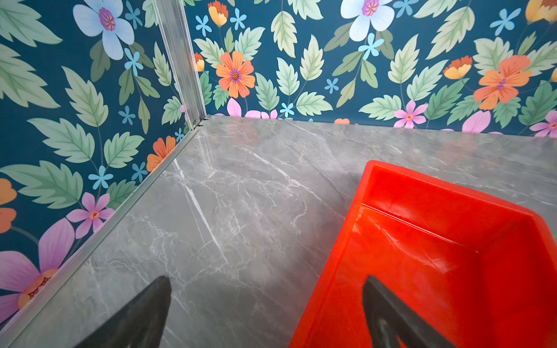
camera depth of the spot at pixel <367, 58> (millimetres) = 372
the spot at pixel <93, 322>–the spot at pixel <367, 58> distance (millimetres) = 514
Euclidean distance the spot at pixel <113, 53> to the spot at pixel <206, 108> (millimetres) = 220
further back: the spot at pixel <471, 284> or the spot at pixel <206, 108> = spot at pixel <206, 108>
